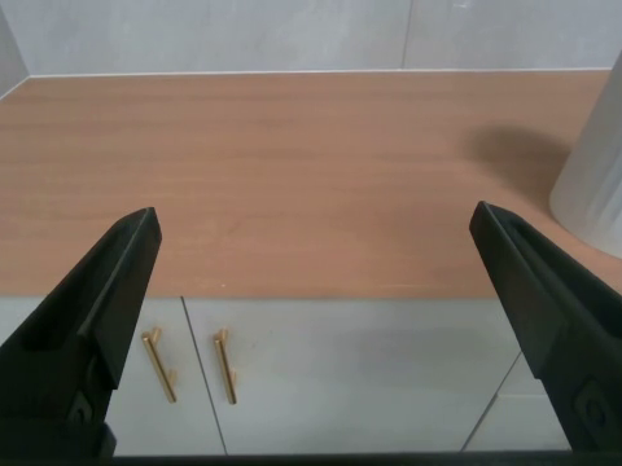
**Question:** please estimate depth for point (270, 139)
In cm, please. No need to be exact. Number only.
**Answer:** 63

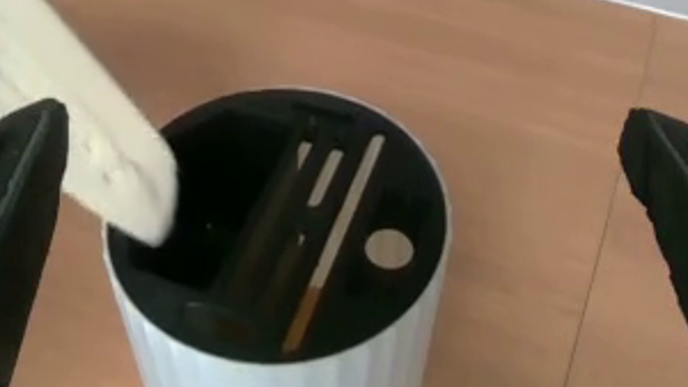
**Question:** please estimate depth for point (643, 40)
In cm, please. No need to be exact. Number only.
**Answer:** 67

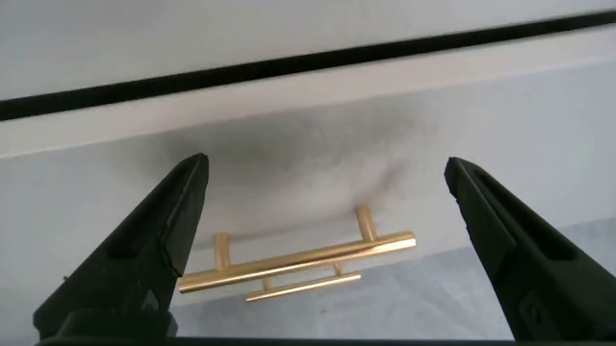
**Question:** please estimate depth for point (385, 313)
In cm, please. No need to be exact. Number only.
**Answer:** 51

